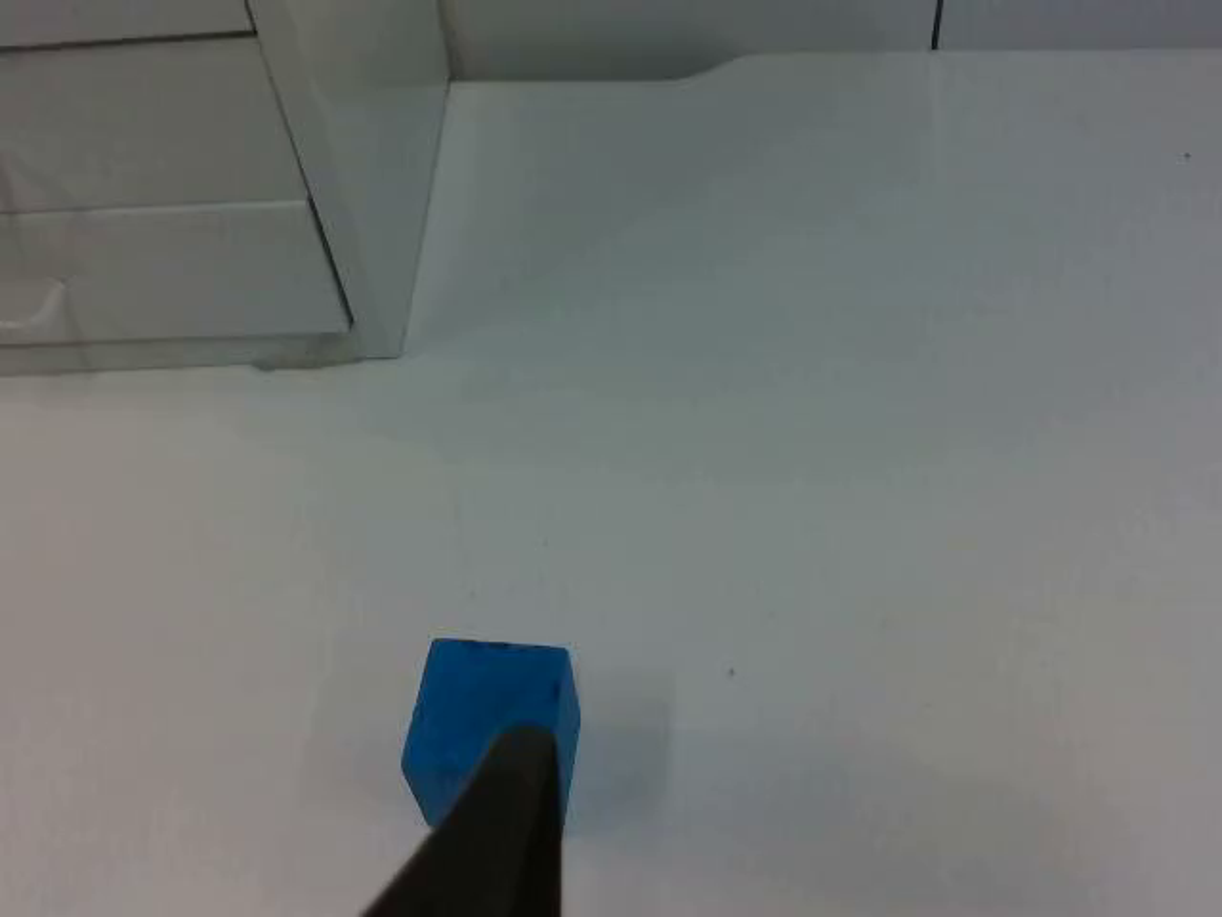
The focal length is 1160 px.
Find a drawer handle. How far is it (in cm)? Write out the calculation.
Location: (48, 295)
Edges: (33, 281), (33, 329)
Apparent size = 329 - 281 = 48 px
Actual size: about 2.2 cm
Distance = focal length * actual size / apparent size = 1160 * 2.2 / 48 = 53.2 cm
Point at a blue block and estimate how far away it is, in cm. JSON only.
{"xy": [482, 688], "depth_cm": 39.3}
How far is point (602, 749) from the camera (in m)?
0.43
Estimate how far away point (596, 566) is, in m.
0.48
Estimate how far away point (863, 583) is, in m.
0.47
